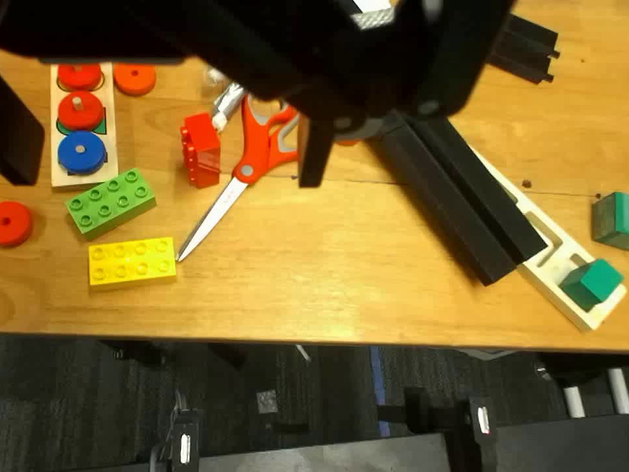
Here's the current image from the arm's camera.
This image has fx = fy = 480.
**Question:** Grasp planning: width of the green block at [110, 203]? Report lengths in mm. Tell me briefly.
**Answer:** About 37 mm across.

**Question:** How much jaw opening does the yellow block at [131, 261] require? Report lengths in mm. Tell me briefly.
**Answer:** It's about 34 mm across.

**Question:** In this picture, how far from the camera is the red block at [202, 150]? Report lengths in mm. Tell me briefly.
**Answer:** The red block at [202, 150] sits about 366 mm away.

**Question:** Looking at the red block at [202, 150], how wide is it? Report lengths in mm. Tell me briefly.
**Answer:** Close to 29 mm.

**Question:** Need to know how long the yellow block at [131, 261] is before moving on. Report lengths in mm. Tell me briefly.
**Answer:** Somewhere around 65 mm.

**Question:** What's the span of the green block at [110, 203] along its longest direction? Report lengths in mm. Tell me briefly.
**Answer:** Around 66 mm, longest side.

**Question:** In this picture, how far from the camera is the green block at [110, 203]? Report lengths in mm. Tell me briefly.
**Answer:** Roughly 385 mm.

